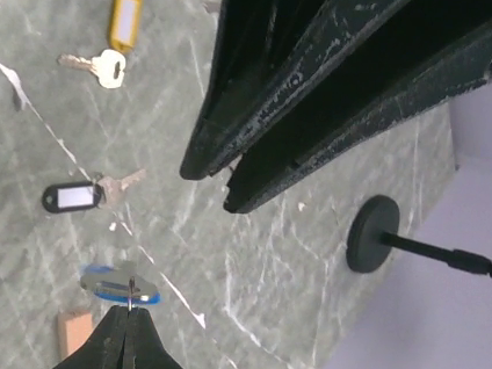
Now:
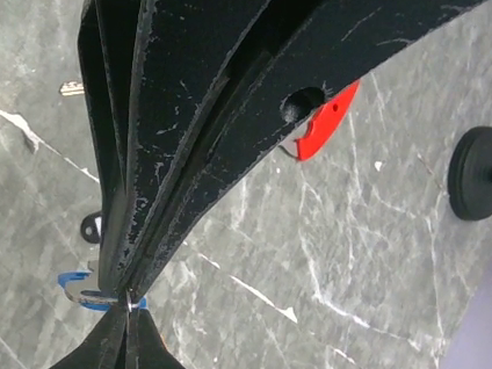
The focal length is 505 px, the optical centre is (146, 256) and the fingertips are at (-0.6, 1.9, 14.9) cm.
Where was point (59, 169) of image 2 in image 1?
[38, 134]
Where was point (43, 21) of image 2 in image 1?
out of view
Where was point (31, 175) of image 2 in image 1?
[11, 132]
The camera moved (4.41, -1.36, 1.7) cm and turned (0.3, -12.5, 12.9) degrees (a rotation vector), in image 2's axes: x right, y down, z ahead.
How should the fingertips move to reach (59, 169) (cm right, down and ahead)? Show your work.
In image 1: (38, 134)
Lens distortion: small
Corrected for the turn = (38, 134) rotated by (-0.3, 12.5, -12.9) degrees = (126, 154)
Parallax in x = 126 - 59 = 67 px
Pixels from centre = 126 - 146 = -20 px
Depth = (focal length * move right - pixels from centre * move ahead) / parallax = (505 * 4.41 - (-20) * 1.7) / 67 = (2227.05 - (-34)) / 67 = 2261.05 / 67 = 33.7 cm
Right of the camera = (x - centre x) * depth / focal length = (59 - 146) * 33.7 / 505 = -5.8 cm
Down from the camera = (y - centre y) * depth / focal length = (169 - 256) * 33.7 / 505 = -5.8 cm
From the fingertips = (right, down, depth) - fingertips = (-5.8, -5.8, 33.7) - (-0.6, 1.9, 14.9) = (-5.2, -7.7, 18.8) cm
Between the fingers? no
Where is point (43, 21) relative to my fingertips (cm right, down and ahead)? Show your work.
In image 1: out of view, so can't triangulate
Depth: about 32.1 cm
Right of the camera = (x - centre x) * depth / focal length = (43 - 146) * 32.1 / 505 = -6.5 cm
Down from the camera = (y - centre y) * depth / focal length = (21 - 256) * 32.1 / 505 = -14.9 cm
From the fingertips = (right, down, depth) - fingertips = (-6.5, -14.9, 32.1) - (-0.6, 1.9, 14.9) = (-5.9, -16.8, 17.2) cm
Between the fingers? no
